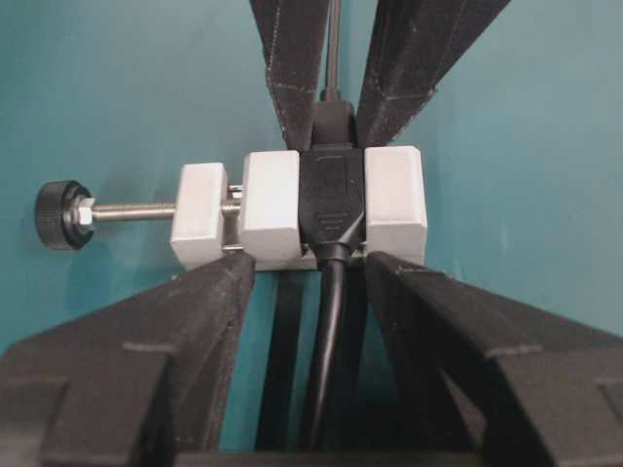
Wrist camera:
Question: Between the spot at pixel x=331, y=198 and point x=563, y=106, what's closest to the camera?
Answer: the spot at pixel x=331, y=198

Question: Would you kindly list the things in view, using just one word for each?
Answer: Vise, cable, gripper, knob, rod

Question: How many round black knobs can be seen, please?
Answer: One round knob

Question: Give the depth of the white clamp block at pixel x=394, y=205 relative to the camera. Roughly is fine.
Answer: 6 inches

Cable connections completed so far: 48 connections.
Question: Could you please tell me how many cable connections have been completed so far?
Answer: So far, 48 connections have been completed.

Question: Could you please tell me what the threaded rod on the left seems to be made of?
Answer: The threaded rod seems to be made of metal.

